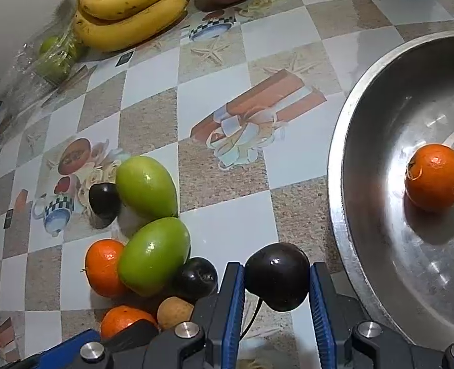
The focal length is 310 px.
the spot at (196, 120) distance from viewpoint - 0.251 meters
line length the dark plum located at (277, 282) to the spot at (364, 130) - 0.107 meters
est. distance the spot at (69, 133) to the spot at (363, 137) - 0.312 meters
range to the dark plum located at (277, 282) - 0.116 meters
